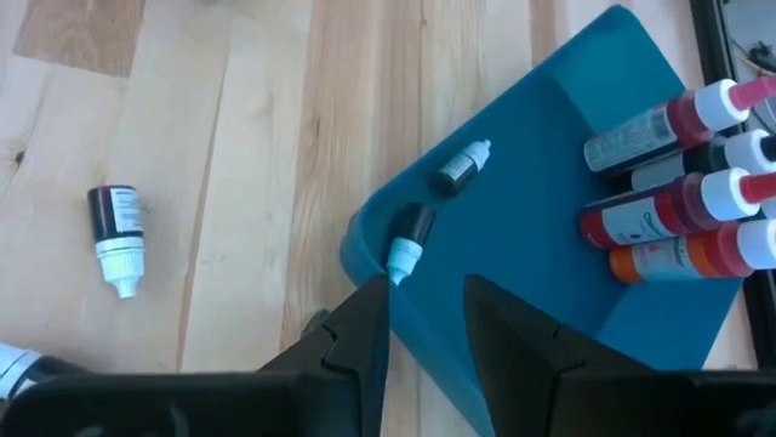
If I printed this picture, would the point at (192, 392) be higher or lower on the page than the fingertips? Lower
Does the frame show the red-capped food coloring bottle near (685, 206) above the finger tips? Yes
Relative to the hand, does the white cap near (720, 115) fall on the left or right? Right
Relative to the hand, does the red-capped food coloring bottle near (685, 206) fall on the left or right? Right
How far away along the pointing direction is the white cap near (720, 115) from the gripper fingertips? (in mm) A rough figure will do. 138 millimetres
